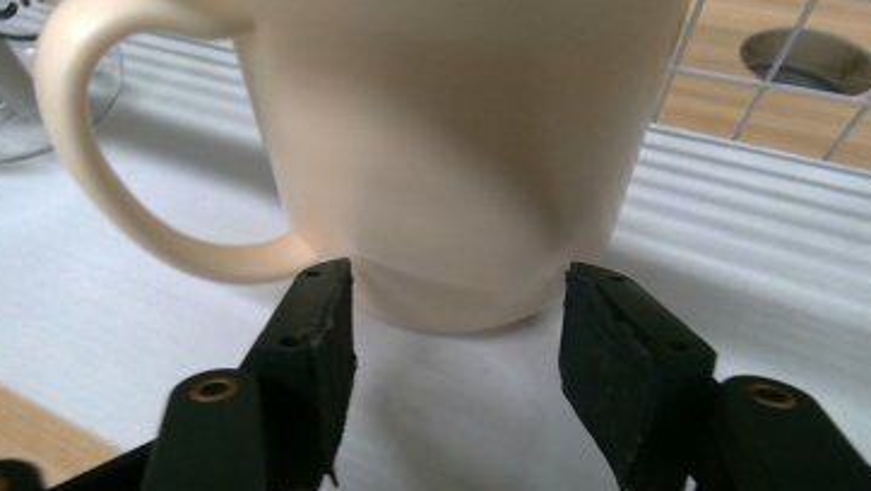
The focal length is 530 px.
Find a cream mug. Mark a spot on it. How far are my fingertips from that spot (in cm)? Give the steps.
Where the fingertips would meet: at (456, 316), depth ~ 11.2 cm
Cream mug: at (453, 111), depth ~ 7.4 cm
Ahead = object depth - fingertip depth = 7.4 - 11.2 = -3.8 cm
Right of the fingertips ~ -0.3 cm
Down from the fingertips ~ -3.1 cm
Straight-line distance = sqrt(ahead**2 + right**2 + down**2) = sqrt((-3.8)**2 + (-0.3)**2 + (-3.1)**2) = 4.9 cm
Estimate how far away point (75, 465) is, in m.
0.130
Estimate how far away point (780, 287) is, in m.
0.129
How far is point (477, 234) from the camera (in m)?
0.095
